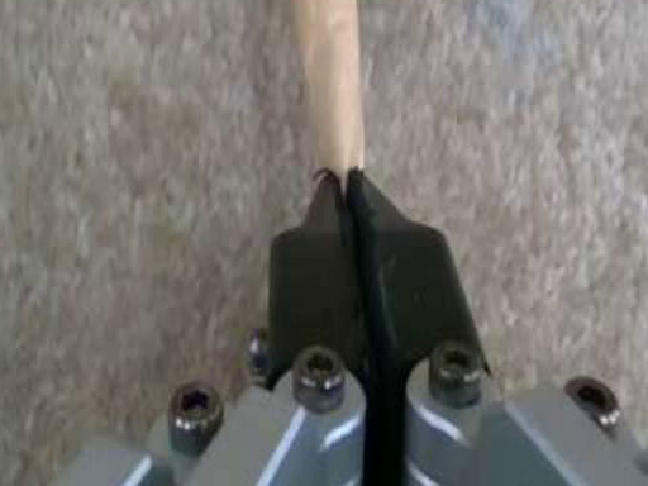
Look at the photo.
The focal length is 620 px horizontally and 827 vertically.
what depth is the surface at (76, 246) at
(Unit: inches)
Depth: 5.2 inches.

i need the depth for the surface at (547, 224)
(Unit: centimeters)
Somewhere near 17.5 centimeters.

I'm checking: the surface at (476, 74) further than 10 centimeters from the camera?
Yes

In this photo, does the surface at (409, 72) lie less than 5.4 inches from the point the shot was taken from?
No

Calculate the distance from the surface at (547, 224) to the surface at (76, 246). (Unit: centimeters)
The distance is about 12.5 centimeters.

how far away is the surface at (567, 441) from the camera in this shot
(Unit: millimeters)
Roughly 78 millimeters from the viewpoint.

